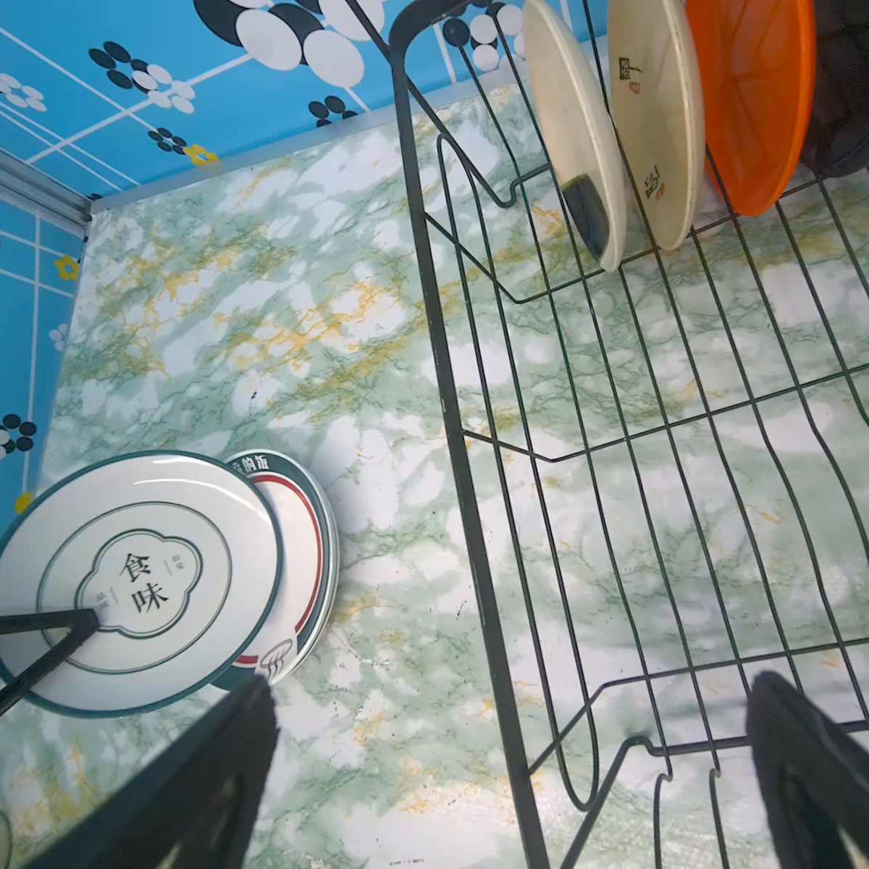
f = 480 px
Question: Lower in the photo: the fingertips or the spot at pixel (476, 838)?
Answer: the spot at pixel (476, 838)

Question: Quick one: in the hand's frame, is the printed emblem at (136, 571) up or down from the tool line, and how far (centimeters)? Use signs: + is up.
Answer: -17.9

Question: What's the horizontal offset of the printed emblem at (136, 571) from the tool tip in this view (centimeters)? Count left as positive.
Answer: +28.8

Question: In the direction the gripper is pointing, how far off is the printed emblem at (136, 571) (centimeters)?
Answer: 22.9

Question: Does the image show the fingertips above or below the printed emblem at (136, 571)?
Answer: below

